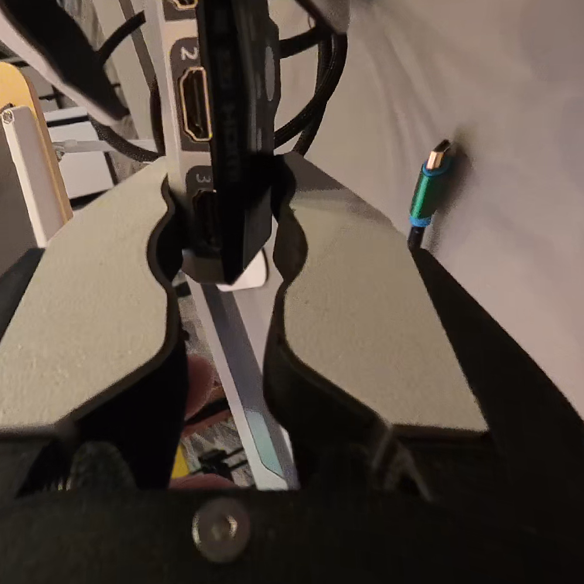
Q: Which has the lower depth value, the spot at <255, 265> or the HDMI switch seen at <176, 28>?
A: The HDMI switch seen at <176, 28>.
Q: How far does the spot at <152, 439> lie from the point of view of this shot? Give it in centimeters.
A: 7.8 cm.
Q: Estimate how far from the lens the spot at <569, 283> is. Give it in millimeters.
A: 202 mm.
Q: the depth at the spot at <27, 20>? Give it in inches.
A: 3.4 in.
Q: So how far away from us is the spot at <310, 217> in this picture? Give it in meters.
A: 0.100 m.
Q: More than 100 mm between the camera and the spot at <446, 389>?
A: No.
